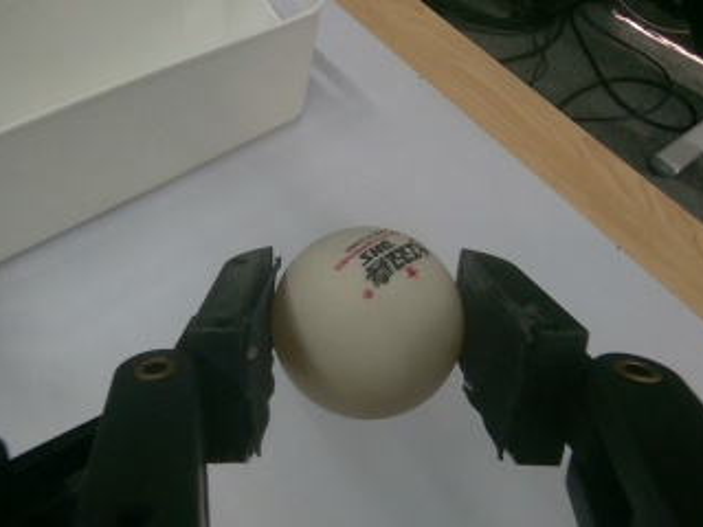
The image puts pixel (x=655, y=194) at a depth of 40.1 cm.
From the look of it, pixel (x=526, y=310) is 7.7 cm from the camera.
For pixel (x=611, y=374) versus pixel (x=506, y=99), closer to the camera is pixel (x=611, y=374).
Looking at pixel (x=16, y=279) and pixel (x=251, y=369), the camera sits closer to pixel (x=251, y=369).
